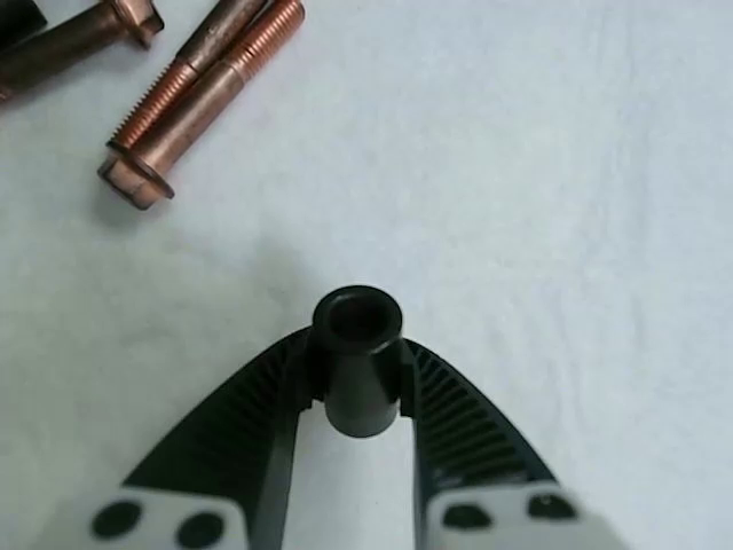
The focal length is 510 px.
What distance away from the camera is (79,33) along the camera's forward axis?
136 mm

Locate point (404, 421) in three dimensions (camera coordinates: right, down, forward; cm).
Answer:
(0.8, 4.0, 14.3)

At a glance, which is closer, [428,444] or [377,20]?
[428,444]

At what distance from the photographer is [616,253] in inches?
6.08

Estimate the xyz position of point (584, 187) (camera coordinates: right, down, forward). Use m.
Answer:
(0.062, -0.027, 0.156)

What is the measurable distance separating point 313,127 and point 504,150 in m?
0.057

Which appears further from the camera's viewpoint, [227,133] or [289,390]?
[227,133]

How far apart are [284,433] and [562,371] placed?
86mm

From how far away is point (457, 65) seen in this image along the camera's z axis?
6.18 inches

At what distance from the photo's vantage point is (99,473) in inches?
5.32

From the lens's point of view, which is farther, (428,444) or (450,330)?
(450,330)

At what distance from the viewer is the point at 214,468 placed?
0.084 meters

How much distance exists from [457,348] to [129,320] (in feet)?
0.297

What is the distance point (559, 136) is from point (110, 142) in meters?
0.126

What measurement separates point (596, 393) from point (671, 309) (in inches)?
1.35

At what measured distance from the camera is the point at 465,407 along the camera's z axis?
10.2cm

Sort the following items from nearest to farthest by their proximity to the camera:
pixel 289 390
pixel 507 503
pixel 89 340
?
1. pixel 507 503
2. pixel 289 390
3. pixel 89 340

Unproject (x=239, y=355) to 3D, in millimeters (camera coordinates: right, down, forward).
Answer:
(-38, 22, 142)

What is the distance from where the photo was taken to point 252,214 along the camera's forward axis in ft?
0.481

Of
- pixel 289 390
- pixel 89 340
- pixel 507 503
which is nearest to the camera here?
pixel 507 503

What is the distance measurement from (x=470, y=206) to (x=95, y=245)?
106 mm

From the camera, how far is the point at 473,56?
15.8cm

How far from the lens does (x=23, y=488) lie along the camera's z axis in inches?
5.24
